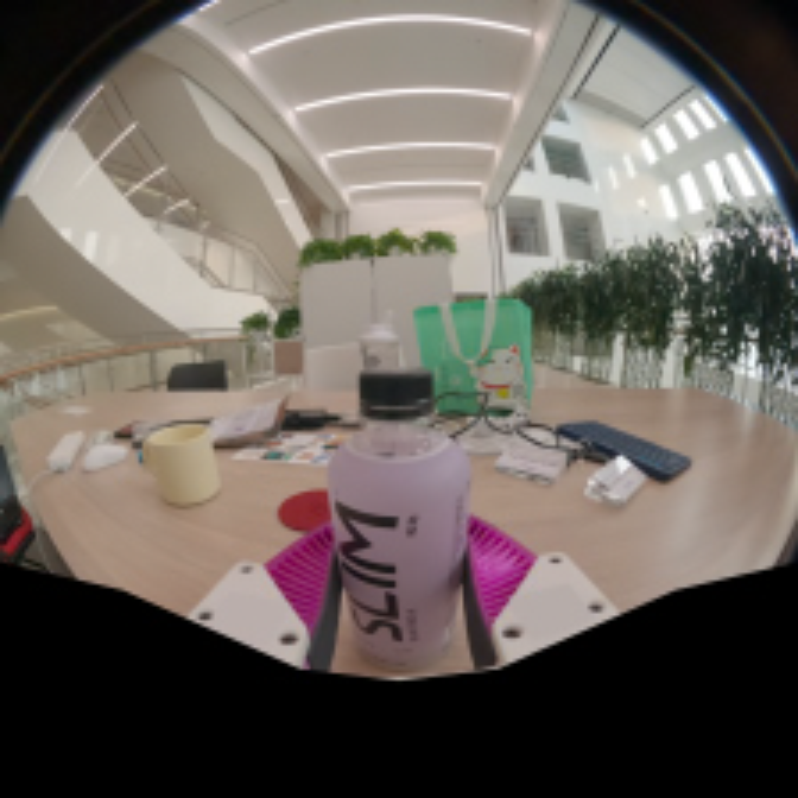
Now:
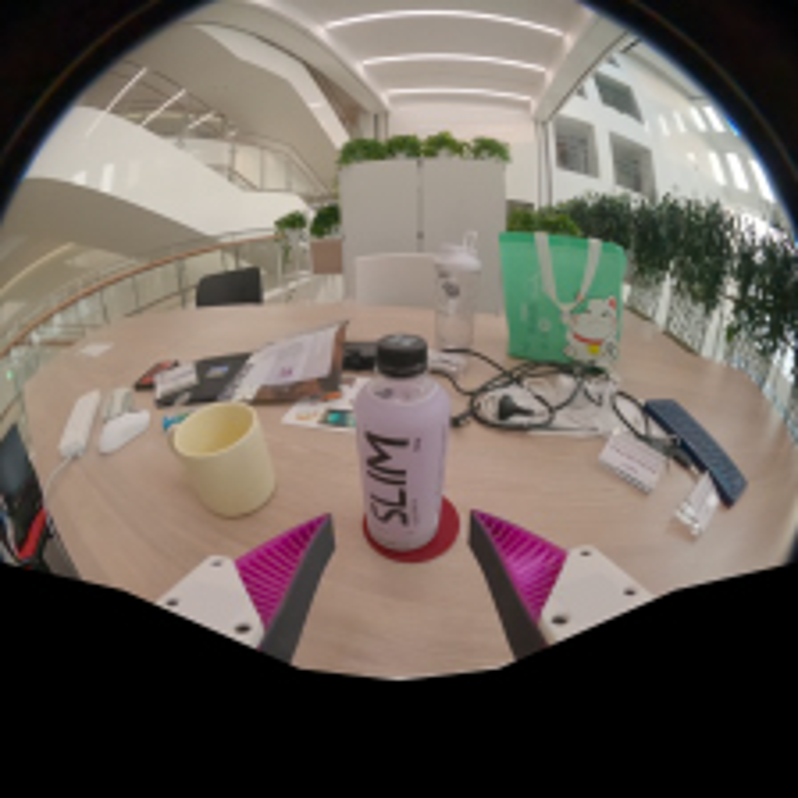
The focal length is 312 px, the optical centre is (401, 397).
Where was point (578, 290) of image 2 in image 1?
[480, 344]
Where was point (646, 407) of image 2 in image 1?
[558, 429]
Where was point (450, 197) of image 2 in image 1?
[401, 295]
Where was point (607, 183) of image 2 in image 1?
[557, 259]
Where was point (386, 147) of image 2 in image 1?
[342, 247]
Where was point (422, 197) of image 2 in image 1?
[374, 297]
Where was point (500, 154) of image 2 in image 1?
[447, 247]
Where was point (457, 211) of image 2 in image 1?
[408, 308]
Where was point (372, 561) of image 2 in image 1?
[281, 529]
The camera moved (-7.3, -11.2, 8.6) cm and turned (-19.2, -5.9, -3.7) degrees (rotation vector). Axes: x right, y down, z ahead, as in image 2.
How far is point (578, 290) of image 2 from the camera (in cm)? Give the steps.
In image 1: (480, 344)
Lens distortion: too large to triangulate
Estimated depth ≈ 48.1 cm
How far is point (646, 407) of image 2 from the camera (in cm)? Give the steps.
In image 1: (558, 429)
Lens distortion: too large to triangulate
Estimated depth ≈ 42.5 cm
